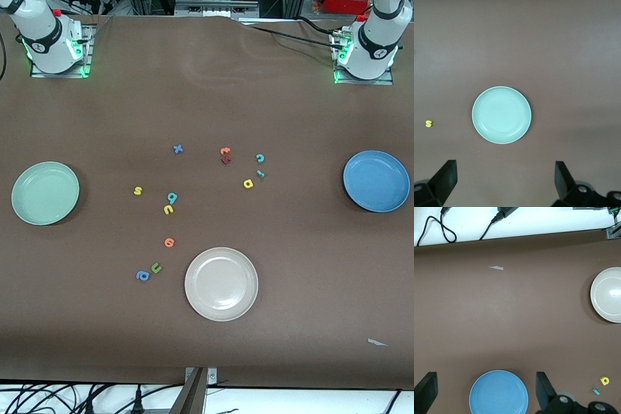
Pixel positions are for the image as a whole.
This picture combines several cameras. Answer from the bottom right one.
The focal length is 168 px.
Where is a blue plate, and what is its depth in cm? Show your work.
Pixel: (499, 392)
Edge pixels: (470, 392), (527, 392)
Span in pixels = 527 − 470 = 57 px
Physical span ≈ 19.1 cm
Distance from the camera = focal length × physical span / span in pixels = 168 × 19.1 / 57 = 56.3 cm
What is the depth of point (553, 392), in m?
0.115
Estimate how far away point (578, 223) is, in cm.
62.0
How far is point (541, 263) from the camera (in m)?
0.608
